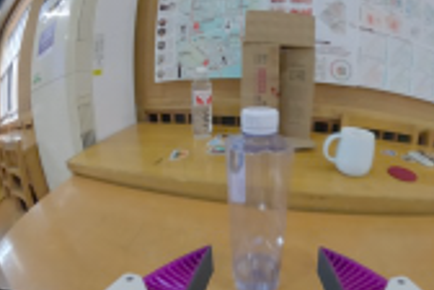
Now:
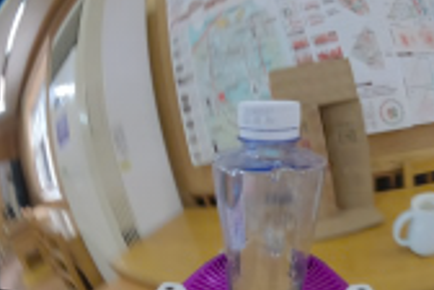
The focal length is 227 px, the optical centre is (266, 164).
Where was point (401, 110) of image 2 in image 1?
[350, 70]
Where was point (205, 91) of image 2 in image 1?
[182, 19]
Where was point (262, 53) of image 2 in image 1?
out of view
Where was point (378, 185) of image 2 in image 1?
[316, 126]
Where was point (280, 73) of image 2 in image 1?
[254, 13]
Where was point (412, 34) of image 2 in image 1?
[378, 17]
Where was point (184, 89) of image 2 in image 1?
[164, 14]
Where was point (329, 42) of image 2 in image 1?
[303, 3]
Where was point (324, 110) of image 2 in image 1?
[283, 49]
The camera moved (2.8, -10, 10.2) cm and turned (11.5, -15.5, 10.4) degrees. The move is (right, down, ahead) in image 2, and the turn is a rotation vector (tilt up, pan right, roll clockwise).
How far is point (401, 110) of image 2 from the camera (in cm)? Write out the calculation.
Same point in image 1: (350, 70)
Lens distortion: too large to triangulate
Estimated depth ≈ 61.6 cm
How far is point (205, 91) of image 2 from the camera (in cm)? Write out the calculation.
Same point in image 1: (182, 19)
Lens distortion: too large to triangulate
Estimated depth ≈ 83.3 cm
